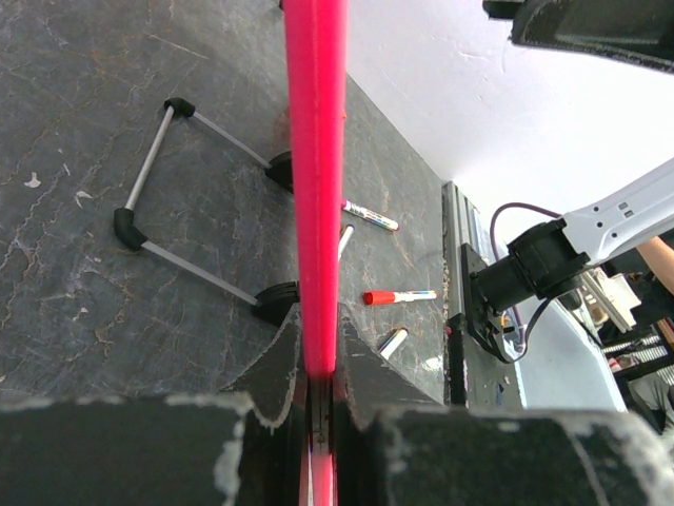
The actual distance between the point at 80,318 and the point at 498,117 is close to 759 millimetres.
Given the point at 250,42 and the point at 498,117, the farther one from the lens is the point at 498,117.
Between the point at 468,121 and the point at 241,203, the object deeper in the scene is the point at 468,121.
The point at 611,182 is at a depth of 840 millimetres.
